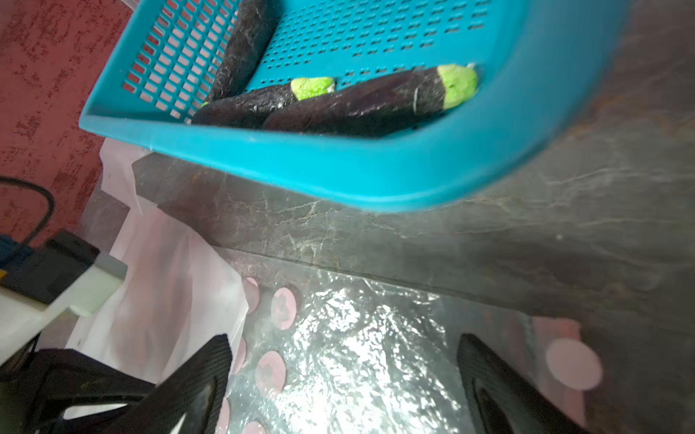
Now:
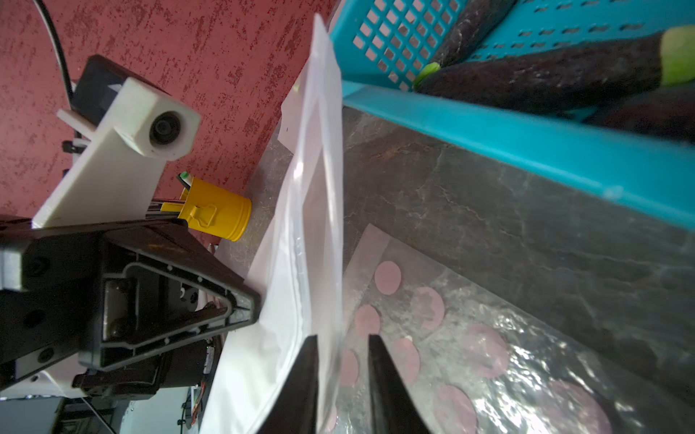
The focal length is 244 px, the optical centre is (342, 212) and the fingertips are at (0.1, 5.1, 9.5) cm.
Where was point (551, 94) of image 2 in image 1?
[253, 117]
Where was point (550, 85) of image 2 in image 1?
[252, 112]
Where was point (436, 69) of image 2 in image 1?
[203, 106]
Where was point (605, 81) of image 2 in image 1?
[273, 107]
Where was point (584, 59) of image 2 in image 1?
[263, 95]
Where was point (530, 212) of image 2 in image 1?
[269, 193]
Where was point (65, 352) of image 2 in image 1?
out of view
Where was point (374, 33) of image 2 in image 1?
[145, 80]
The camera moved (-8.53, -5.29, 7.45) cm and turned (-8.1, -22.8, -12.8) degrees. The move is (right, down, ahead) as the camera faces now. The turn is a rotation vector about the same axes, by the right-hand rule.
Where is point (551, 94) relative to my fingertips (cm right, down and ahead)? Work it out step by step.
Match in image 1: (253, 117)
Lens distortion: small
With the camera's turn undone = (253, 117) rotated by (8.1, 22.8, 12.8) degrees = (378, 73)
Parallax in x = 378 - 551 = -173 px
Pixels from centre = 378 - 342 = 36 px
Depth = (focal length × move right - pixels from centre × move ahead) / parallax = (244 × (-8.53) - 36 × 7.45) / (-173) = (-2081.32 - 268.2) / (-173) = -2349.52 / (-173) = 13.6 cm
Right of the camera ≈ 11.7 cm
Down from the camera ≈ -6.2 cm
From the fingertips = (right, down, depth) - fingertips = (11.7, -6.2, 13.6) - (0.1, 5.1, 9.5) = (11.6, -11.3, 4.1) cm
Between the fingers? no
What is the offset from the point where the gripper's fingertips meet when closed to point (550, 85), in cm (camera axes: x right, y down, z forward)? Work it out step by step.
Match in image 1: (252, 112)
Lens distortion: small
With the camera's turn undone = (252, 112) rotated by (8.1, 22.8, 12.8) degrees = (378, 67)
Parallax in x = 378 - 550 = -172 px
Pixels from centre = 378 - 342 = 36 px
Depth = (focal length × move right - pixels from centre × move ahead) / parallax = (244 × (-8.53) - 36 × 7.45) / (-172) = (-2081.32 - 268.2) / (-172) = -2349.52 / (-172) = 13.7 cm
Right of the camera ≈ 11.7 cm
Down from the camera ≈ -6.7 cm
From the fingertips = (right, down, depth) - fingertips = (11.7, -6.7, 13.7) - (0.1, 5.1, 9.5) = (11.6, -11.8, 4.2) cm
Between the fingers? no
